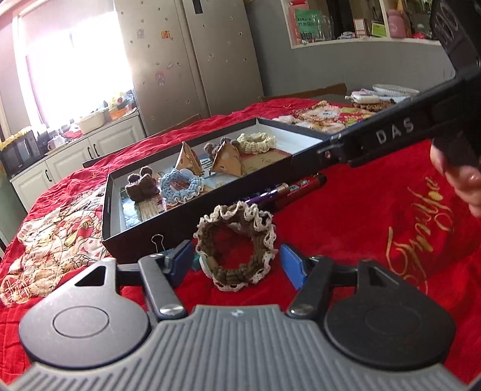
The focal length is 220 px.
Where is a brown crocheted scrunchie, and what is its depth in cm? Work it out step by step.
Position in the image: (244, 219)
Edge pixels: (228, 206), (245, 285)
Size in pixels = sqrt((245 - 228)^2 + (285 - 206)^2) = 81 px
Actual size ≈ 6.3 cm
Distance = focal length * actual size / size in pixels = 220 * 6.3 / 81 = 17.1 cm
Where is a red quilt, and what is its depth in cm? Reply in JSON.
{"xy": [403, 217], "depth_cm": 17.6}
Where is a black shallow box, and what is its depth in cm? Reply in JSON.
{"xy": [126, 243], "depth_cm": 19.5}
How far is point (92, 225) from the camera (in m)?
0.29
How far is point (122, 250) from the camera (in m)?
0.20
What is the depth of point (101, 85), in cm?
166.6
